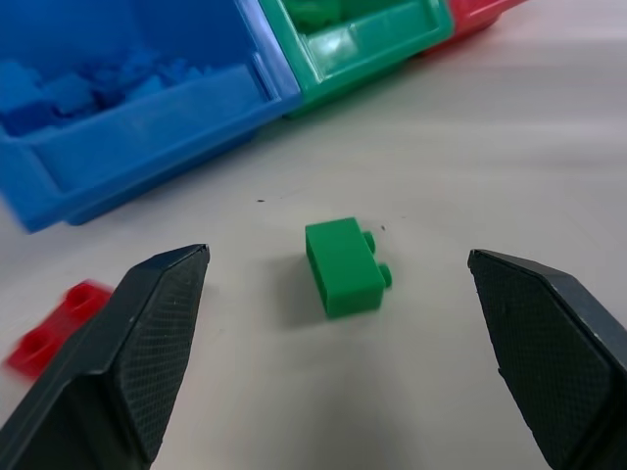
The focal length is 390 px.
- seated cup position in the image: seated cup not found
